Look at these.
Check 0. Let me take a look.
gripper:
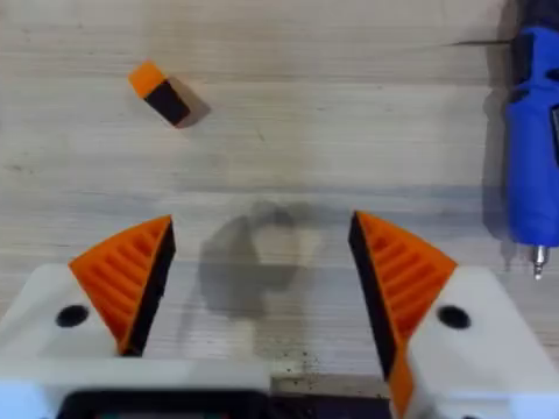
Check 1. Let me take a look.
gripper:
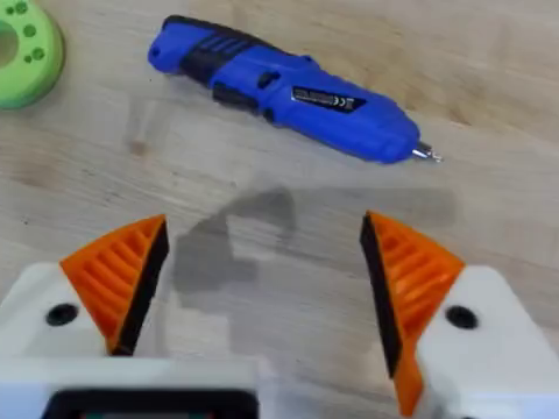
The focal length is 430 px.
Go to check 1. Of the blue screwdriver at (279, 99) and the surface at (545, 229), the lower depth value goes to the blue screwdriver at (279, 99).
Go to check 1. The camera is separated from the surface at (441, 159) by 13.5 inches.
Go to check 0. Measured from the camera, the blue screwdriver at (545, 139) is 12.0 inches away.
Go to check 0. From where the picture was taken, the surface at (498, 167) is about 13.4 inches away.
